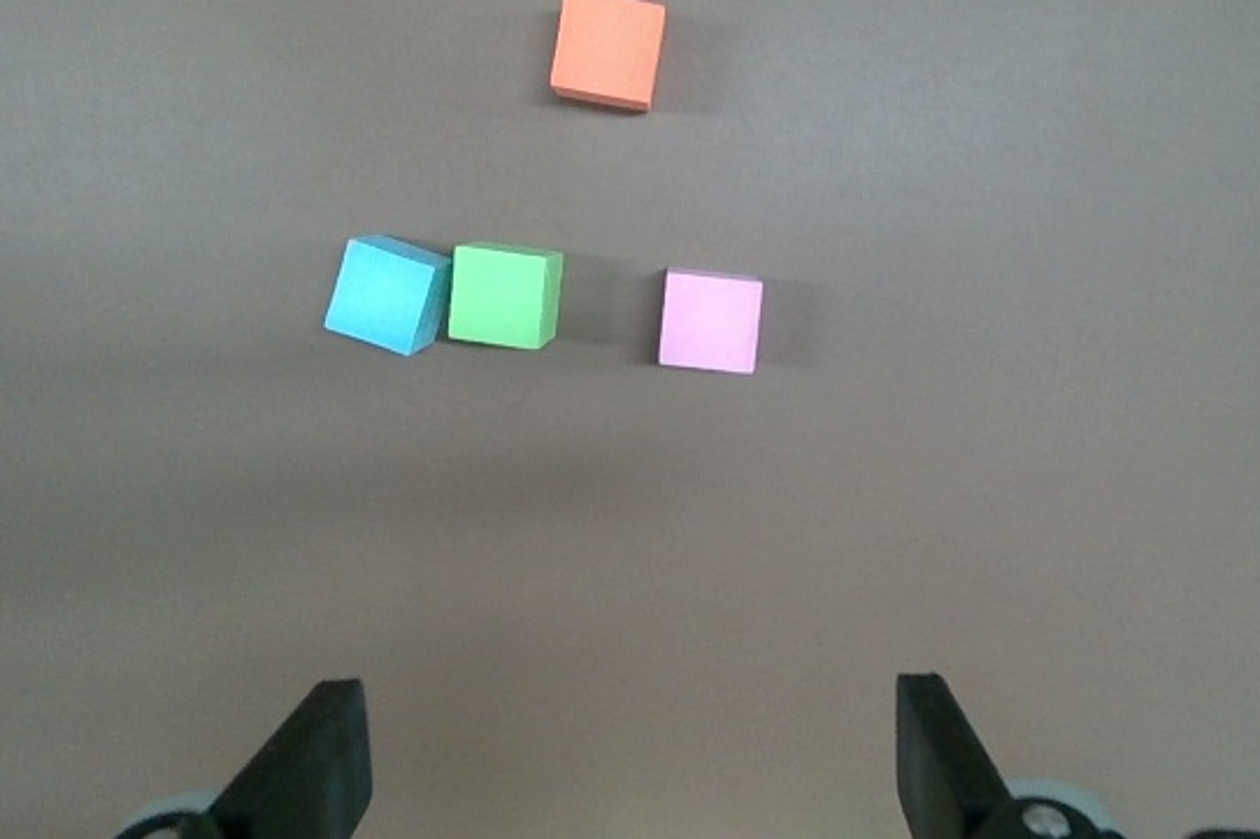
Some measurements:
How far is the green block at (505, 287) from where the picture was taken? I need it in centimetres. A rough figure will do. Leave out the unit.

57

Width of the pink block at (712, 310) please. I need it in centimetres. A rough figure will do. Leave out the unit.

6

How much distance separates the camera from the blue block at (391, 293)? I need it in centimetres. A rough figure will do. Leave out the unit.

58

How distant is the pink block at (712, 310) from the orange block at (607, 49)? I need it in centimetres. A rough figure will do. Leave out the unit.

17

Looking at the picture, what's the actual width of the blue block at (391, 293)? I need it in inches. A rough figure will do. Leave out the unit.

3

